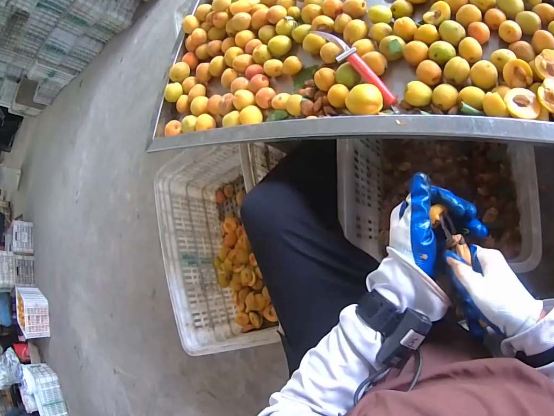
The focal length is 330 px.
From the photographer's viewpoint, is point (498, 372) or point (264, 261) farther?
point (264, 261)

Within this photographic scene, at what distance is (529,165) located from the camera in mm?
410

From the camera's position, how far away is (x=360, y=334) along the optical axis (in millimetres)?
344

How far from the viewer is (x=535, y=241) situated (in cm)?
40.0

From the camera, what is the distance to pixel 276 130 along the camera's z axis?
19.01 inches

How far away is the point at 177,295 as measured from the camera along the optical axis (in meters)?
0.850

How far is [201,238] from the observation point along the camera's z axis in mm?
1003

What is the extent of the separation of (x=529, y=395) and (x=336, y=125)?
1.282 ft

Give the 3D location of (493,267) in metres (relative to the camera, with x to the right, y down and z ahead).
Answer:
(0.230, 0.063, 0.294)

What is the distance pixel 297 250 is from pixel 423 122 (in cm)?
23.8

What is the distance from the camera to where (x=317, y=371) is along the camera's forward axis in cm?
35.1

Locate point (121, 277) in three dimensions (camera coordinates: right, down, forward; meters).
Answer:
(-0.798, 0.319, 1.497)

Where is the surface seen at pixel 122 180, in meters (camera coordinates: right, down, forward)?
(-0.815, -0.150, 1.574)

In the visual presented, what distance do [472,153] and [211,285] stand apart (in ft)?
2.638

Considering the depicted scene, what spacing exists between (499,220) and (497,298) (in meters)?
0.332

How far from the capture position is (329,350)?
359mm

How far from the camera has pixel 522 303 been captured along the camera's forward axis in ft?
0.859

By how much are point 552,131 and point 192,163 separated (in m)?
0.860

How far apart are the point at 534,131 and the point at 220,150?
0.783 metres
